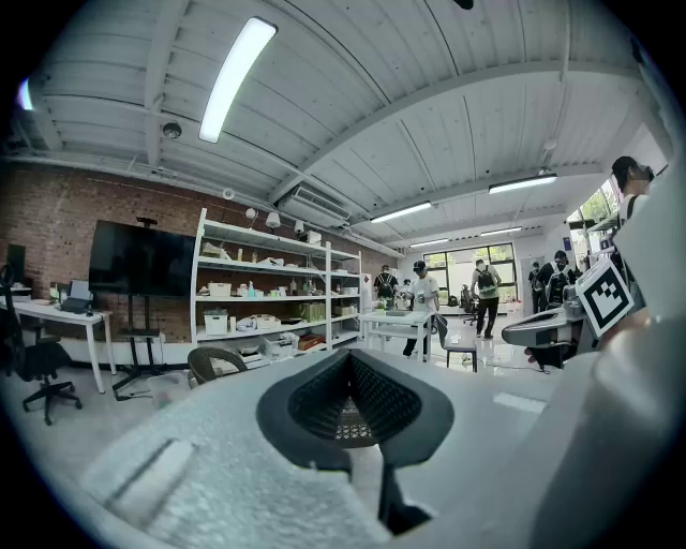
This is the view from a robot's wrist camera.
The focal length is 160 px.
> Determine whether the surface at <477, 240> or the surface at <287, 225> is closer to the camera.
The surface at <287, 225> is nearer.
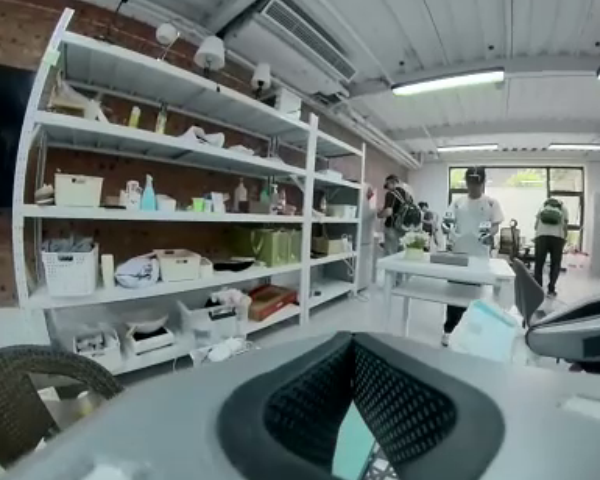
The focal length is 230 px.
> Determine whether the surface at <423, 167> or the surface at <153, 169> is closer to the camera.
The surface at <153, 169> is nearer.
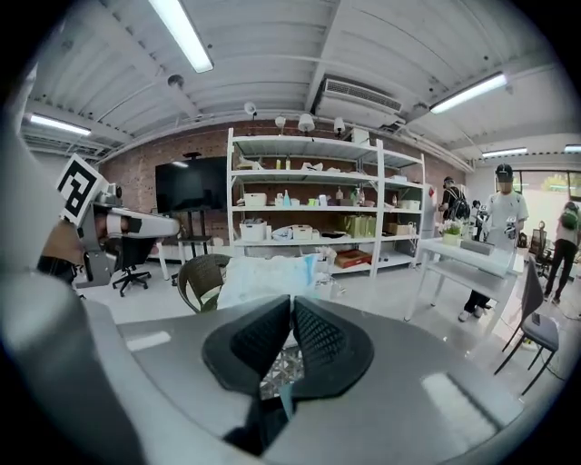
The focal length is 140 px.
> Determine whether the surface at <400, 271> or the surface at <330, 253> is closer to the camera.
The surface at <330, 253> is nearer.
